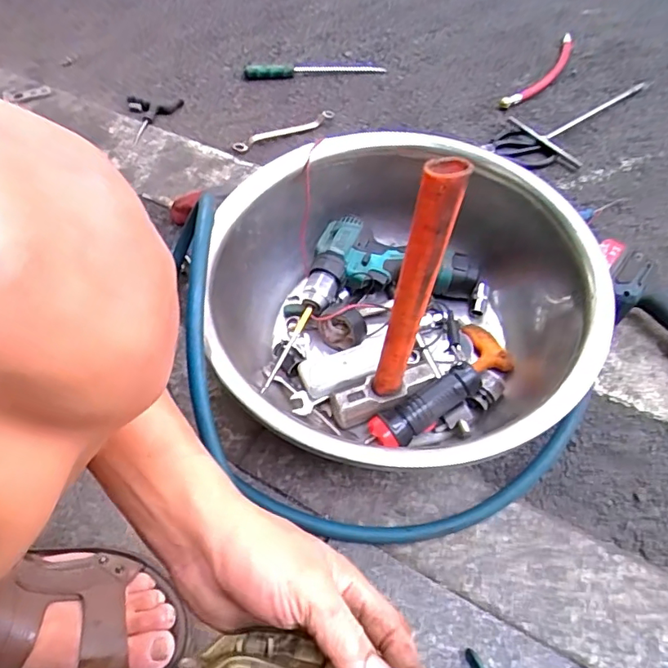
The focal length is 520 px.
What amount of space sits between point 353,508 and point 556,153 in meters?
0.656

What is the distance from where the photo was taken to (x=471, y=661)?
1.510 feet

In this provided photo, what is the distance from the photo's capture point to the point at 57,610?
0.415 metres

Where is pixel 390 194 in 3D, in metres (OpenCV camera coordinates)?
(0.073, -0.180, 0.675)

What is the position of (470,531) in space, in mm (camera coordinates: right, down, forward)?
(139, 200, 530)

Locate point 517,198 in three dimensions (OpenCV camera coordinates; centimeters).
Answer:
(21.6, -15.9, 61.4)

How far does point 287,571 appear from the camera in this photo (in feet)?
0.879

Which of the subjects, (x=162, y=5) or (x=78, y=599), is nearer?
(x=78, y=599)

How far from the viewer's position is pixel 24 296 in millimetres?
130

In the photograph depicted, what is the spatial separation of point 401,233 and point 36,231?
0.593m

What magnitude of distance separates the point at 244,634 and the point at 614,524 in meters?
0.413

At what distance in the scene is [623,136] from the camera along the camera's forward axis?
2.861 feet

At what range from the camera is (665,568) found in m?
0.512

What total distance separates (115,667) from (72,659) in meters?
0.034

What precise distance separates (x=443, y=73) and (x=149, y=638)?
3.363 ft

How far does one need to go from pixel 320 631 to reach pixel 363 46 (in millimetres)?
1058

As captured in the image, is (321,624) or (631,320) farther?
(631,320)

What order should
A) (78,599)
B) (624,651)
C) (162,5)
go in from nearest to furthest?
(78,599)
(624,651)
(162,5)

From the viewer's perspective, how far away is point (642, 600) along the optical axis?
495 mm

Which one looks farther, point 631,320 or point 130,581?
point 631,320

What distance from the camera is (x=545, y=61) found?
0.981m

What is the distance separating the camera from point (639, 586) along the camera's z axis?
1.649 feet

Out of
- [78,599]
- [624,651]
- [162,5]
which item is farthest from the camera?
[162,5]
